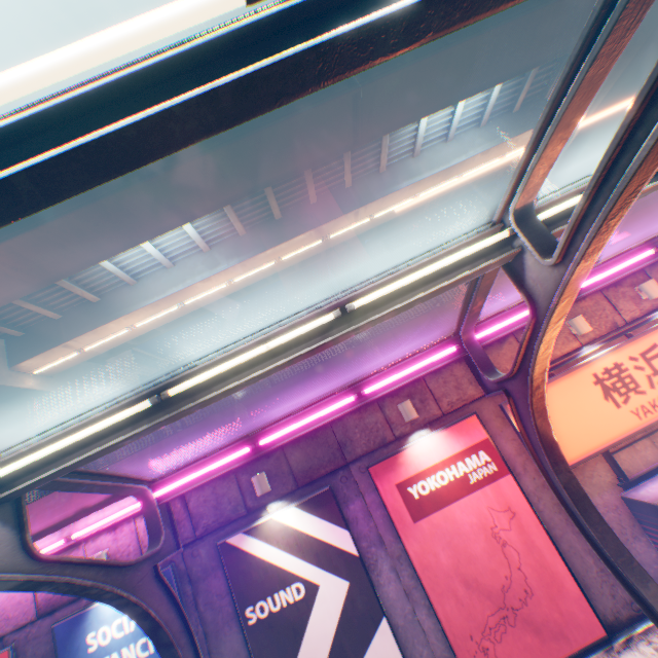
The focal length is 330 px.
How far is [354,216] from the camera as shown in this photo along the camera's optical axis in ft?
49.7

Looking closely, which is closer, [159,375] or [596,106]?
[596,106]

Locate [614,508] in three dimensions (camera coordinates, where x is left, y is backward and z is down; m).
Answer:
(-5.76, -6.64, 3.62)

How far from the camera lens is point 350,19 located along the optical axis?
1.53m

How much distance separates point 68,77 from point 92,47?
0.15 meters

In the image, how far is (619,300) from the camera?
25.7ft

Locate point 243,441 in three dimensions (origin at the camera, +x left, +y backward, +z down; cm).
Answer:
(174, -666, 228)

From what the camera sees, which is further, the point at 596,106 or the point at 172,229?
the point at 596,106

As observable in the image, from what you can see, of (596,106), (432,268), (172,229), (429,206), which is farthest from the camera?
(429,206)

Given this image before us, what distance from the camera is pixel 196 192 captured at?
33.9 ft

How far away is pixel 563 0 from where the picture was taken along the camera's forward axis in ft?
32.9

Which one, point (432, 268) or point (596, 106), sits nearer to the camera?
point (432, 268)

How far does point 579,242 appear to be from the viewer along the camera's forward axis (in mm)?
3268

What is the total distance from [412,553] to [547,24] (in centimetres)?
1570

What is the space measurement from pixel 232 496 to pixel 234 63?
25.5 feet

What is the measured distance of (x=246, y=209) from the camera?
13.9m

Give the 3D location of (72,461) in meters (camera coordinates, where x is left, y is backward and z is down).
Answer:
(2.91, -3.74, 1.50)

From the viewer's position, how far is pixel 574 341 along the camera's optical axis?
301 inches

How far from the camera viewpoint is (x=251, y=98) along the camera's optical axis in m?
1.46

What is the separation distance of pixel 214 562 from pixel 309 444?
3.10 m

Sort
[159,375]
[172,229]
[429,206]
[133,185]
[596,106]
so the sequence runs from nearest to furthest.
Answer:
[133,185] < [172,229] < [596,106] < [429,206] < [159,375]

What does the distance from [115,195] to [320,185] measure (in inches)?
328

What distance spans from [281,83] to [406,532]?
7.62 m
